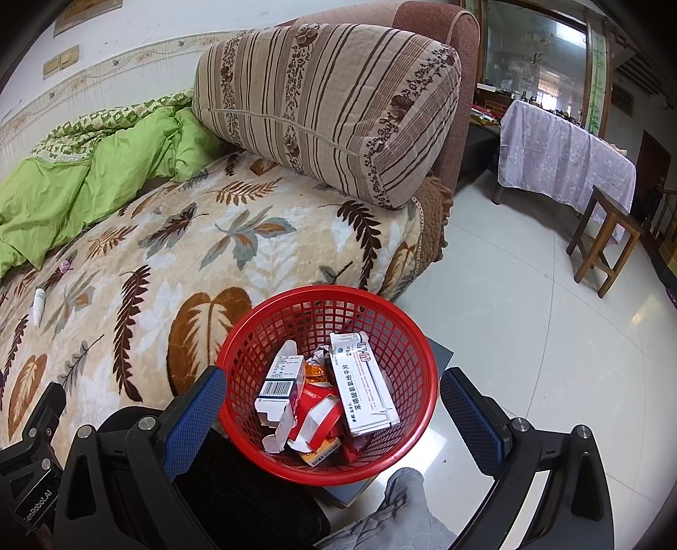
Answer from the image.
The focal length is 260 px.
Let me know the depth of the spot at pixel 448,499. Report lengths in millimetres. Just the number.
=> 428
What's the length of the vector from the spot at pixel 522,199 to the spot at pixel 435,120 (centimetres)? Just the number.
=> 186.4
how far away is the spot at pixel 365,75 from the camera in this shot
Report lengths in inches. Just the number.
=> 11.5
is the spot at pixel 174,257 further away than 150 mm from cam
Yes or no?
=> yes
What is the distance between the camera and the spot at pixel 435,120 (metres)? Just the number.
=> 0.301
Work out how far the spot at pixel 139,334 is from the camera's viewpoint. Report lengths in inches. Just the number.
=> 9.7
